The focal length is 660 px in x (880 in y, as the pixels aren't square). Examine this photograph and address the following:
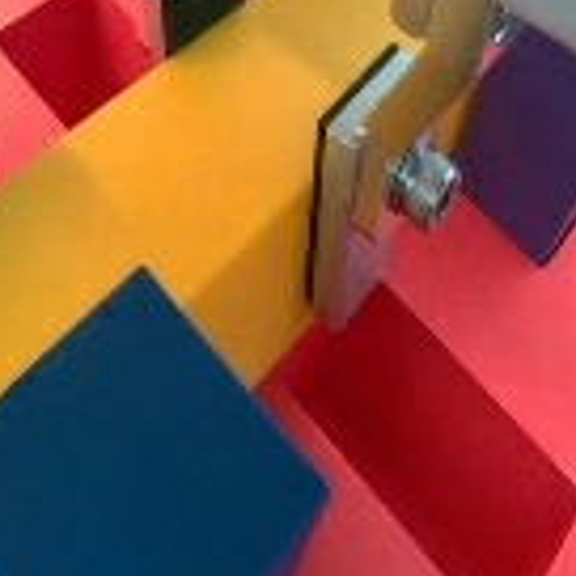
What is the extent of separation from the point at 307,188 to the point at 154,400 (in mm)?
55

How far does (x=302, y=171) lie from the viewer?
4.64 inches

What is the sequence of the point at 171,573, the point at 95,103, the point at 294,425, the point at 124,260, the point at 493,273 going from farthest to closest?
the point at 95,103 > the point at 493,273 > the point at 294,425 > the point at 124,260 > the point at 171,573

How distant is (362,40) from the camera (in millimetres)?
139

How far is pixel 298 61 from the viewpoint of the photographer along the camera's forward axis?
0.439ft

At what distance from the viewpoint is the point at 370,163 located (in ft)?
0.360

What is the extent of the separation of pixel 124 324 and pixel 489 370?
10.2 cm

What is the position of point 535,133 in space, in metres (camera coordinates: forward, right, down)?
(0.156, 0.056, -0.026)

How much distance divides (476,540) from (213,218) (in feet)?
0.348

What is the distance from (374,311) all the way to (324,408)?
3.8cm

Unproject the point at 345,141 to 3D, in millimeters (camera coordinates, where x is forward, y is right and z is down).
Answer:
(108, 9, -17)

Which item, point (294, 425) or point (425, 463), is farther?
point (425, 463)

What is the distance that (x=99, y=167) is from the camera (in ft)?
0.369

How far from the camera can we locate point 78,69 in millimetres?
205

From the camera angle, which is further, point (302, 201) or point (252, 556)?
point (302, 201)

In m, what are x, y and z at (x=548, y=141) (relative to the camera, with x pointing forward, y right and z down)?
(0.155, 0.058, -0.024)

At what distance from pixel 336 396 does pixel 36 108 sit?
100 millimetres

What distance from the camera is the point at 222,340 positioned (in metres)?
0.117

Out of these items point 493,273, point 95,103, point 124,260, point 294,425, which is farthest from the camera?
point 95,103

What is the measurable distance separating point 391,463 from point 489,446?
0.035 m

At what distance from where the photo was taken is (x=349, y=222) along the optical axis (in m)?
0.120

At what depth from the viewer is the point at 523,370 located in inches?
6.07
